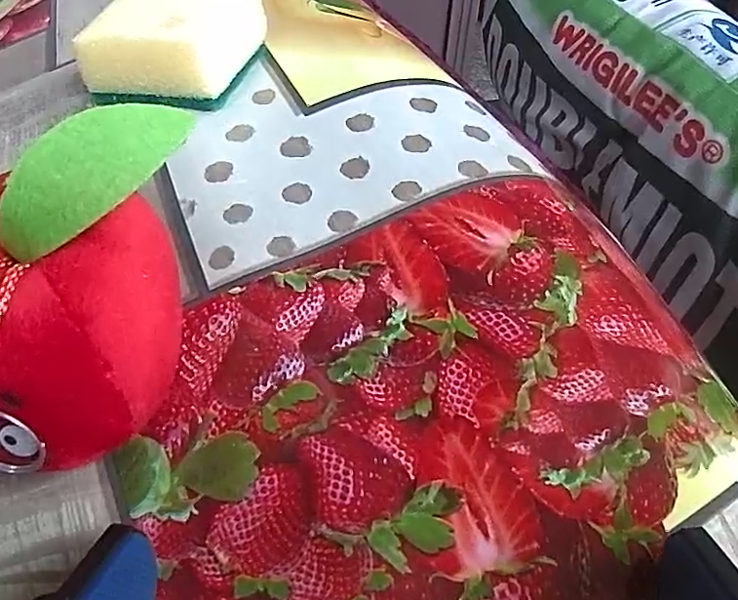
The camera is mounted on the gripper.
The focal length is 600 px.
The yellow sponge or the point at 89,132, which one's closer?
The point at 89,132.
